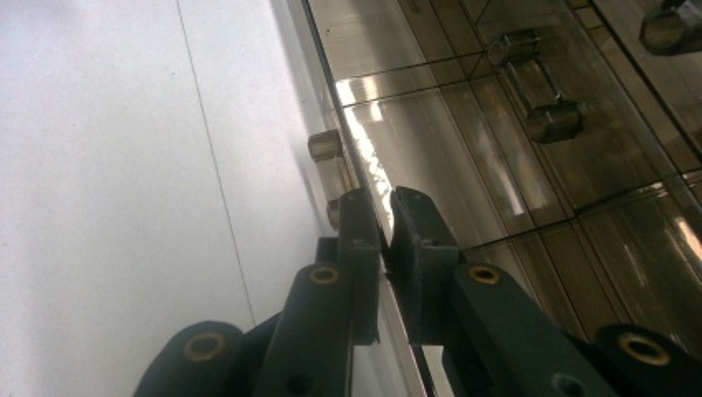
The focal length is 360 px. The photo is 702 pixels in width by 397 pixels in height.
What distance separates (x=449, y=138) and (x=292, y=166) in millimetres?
61

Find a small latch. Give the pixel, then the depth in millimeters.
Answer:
(325,149), 126 millimeters

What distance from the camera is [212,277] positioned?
0.122 metres

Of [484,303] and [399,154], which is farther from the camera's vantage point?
[399,154]

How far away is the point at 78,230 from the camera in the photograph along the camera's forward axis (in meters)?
0.123

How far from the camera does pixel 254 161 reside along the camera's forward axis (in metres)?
0.138

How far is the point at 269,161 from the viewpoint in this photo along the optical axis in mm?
138

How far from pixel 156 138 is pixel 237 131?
3.0cm

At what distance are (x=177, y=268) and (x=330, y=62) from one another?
0.100 m

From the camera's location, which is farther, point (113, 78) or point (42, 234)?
point (113, 78)

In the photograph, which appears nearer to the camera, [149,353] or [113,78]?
[149,353]

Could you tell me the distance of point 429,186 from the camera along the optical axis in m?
0.128

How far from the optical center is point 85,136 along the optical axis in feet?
0.442

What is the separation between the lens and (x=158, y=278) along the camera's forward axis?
0.394ft

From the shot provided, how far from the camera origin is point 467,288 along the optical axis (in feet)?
0.218

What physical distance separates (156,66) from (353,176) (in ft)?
0.316

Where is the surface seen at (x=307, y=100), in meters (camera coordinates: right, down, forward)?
(-0.017, -0.040, 0.144)

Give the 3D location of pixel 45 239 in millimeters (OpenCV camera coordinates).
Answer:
(-103, 14, 121)
